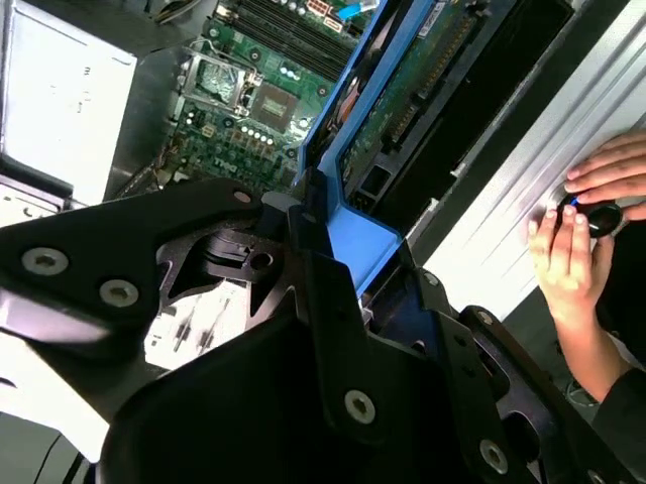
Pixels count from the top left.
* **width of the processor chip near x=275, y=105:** 4.0 centimeters
